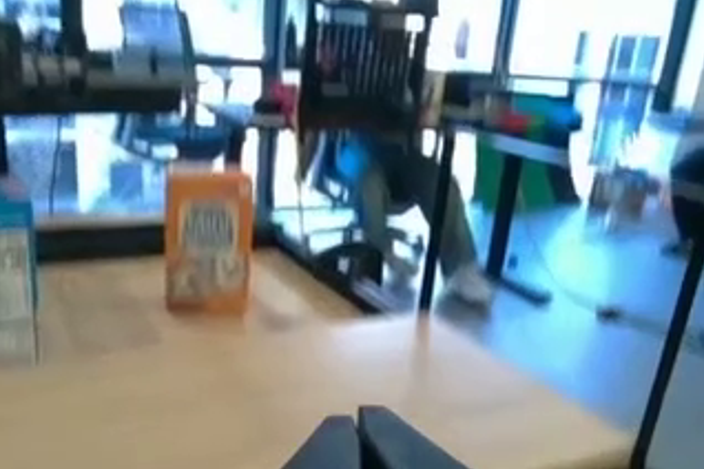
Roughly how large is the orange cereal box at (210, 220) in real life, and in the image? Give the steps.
Actual size ≈ 12.2 cm
Opposite edges: (210, 169), (210, 310)
Apparent size = 310 − 169 = 141 px
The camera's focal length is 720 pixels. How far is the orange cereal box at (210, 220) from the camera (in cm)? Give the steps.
Distance from the camera = focal length × actual size ÷ apparent size = 720 × 12.2 ÷ 141 = 62.3 cm
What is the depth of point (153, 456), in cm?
34.6
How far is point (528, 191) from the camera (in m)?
4.460
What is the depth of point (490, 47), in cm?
429.0
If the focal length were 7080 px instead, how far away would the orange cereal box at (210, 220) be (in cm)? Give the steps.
Distance from the camera = focal length × actual size ÷ apparent size = 7080 × 12.2 ÷ 141 = 612.6 cm
